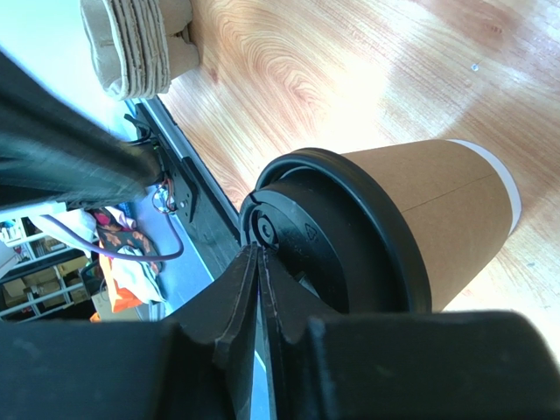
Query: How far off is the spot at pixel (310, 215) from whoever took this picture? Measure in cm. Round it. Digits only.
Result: 12
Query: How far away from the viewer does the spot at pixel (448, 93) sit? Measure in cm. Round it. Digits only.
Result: 18
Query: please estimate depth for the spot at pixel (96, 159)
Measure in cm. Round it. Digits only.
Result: 13
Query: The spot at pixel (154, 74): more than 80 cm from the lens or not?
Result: No.
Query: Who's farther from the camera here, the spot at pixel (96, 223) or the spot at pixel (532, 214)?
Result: spot at pixel (96, 223)
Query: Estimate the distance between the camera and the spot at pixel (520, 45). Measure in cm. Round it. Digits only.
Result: 15
